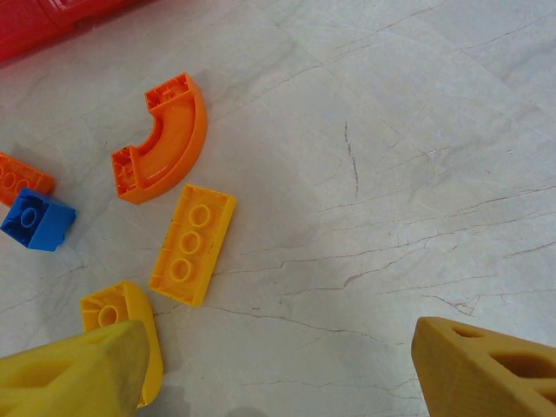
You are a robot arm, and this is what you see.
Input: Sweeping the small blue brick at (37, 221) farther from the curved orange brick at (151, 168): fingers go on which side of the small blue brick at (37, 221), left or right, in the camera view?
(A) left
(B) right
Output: B
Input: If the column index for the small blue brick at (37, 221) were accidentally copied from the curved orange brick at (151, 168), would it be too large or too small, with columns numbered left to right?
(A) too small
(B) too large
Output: B
